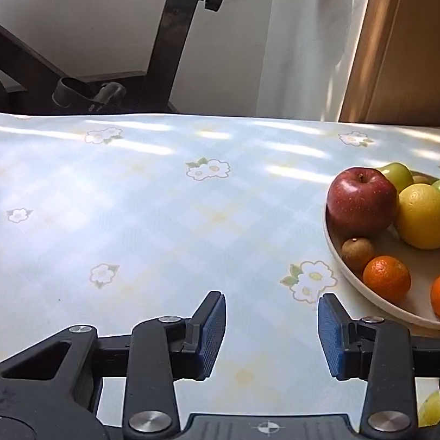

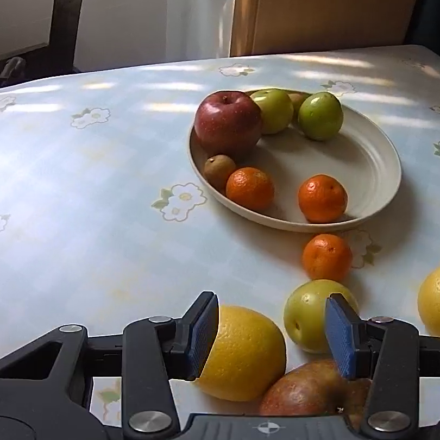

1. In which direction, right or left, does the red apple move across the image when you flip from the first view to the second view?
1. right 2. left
2. left
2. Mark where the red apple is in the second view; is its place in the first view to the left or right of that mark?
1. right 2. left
1. right
